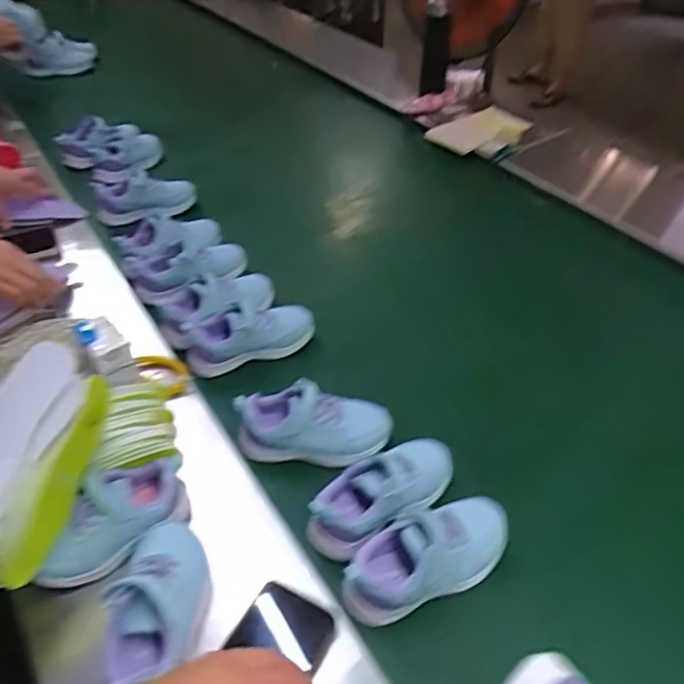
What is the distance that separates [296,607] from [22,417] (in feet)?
0.960

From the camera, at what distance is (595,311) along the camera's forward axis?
1367mm

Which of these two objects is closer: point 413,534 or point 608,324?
point 413,534

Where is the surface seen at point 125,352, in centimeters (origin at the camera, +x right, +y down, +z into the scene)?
(-23.4, 1.2, 64.5)

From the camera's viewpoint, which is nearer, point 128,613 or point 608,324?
point 128,613

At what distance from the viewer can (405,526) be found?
55.9 centimetres

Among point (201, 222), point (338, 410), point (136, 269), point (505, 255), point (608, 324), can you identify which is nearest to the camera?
point (338, 410)

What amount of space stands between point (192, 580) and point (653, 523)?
56.3 cm

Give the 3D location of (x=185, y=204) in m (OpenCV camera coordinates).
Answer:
(-0.289, -0.254, 1.101)

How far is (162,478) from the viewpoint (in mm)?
568

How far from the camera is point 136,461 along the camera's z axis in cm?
58.7

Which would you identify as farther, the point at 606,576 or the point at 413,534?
the point at 606,576

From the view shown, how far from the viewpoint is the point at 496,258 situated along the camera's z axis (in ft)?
4.949

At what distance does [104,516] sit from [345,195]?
2.791 ft

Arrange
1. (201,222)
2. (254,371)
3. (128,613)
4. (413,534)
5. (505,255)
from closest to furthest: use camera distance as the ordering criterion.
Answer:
(128,613) → (413,534) → (254,371) → (201,222) → (505,255)

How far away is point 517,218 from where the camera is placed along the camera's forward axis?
144.1cm

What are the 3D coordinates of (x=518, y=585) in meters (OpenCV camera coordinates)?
(0.218, 0.301, 0.737)

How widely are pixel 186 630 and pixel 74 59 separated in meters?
1.699

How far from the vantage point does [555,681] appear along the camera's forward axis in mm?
378

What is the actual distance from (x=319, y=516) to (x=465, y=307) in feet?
3.476

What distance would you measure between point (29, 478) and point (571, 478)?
2.000ft

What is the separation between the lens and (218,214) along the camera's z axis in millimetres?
1086

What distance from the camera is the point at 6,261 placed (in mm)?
783
